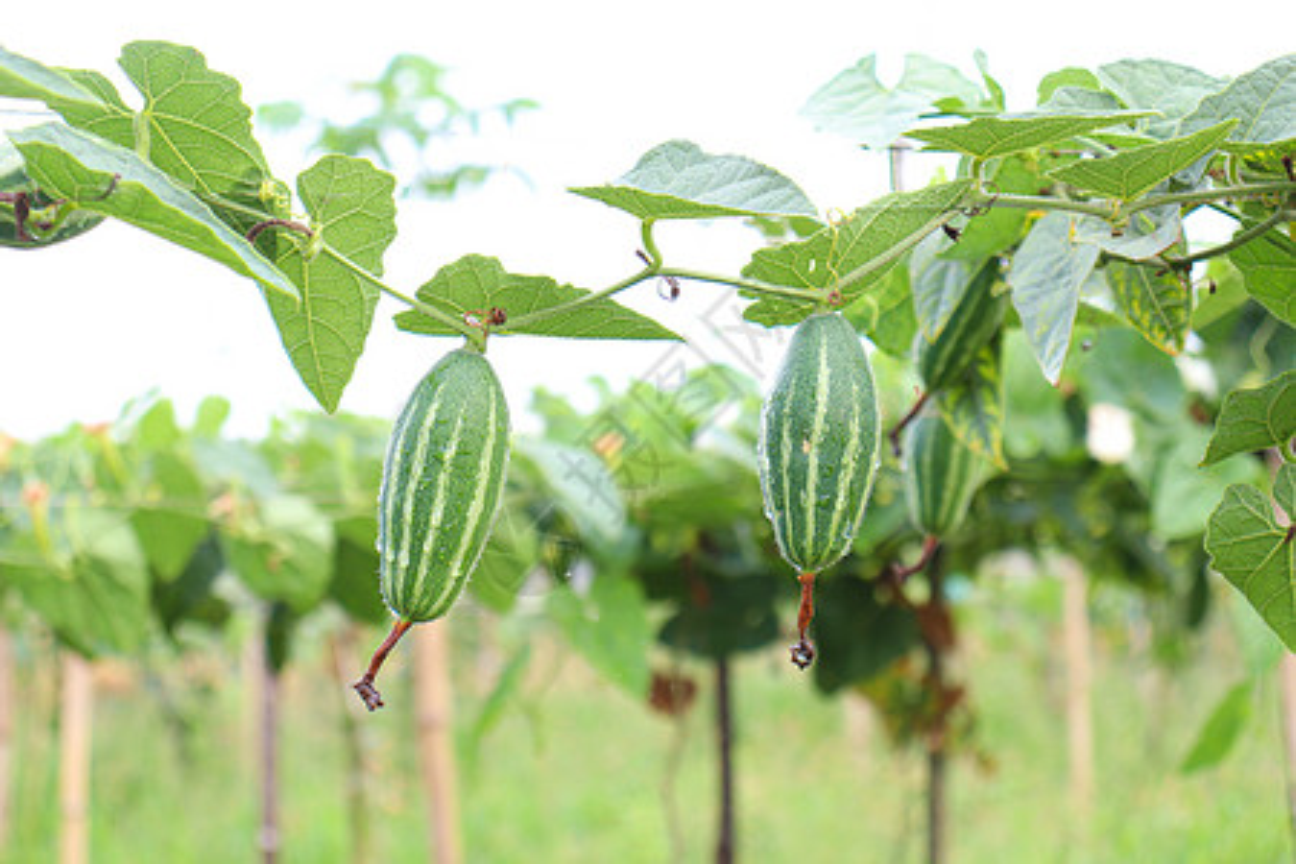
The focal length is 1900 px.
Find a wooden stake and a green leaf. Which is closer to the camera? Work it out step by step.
Wooden stake: pixel (1078, 686), depth: about 258.7 cm
Green leaf: pixel (519, 300), depth: about 52.1 cm
Compare the depths: 52.1 < 258.7
Closer to the camera: green leaf
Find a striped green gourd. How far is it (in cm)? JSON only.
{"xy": [439, 496], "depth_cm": 48.5}
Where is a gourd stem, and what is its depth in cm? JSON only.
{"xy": [378, 663], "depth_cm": 46.9}
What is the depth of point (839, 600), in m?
1.353
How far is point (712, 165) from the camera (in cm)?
49.1
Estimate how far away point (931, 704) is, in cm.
153.5
